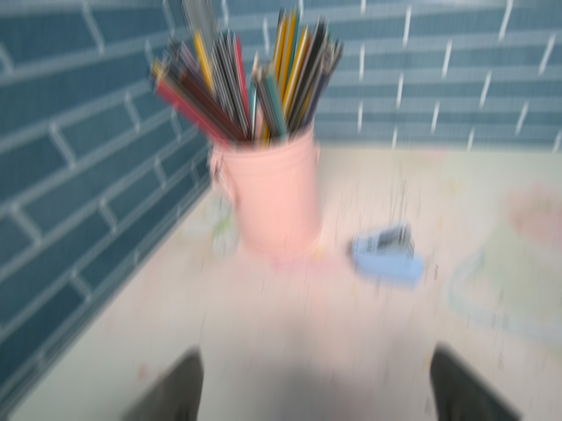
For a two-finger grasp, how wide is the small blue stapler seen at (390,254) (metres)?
0.053
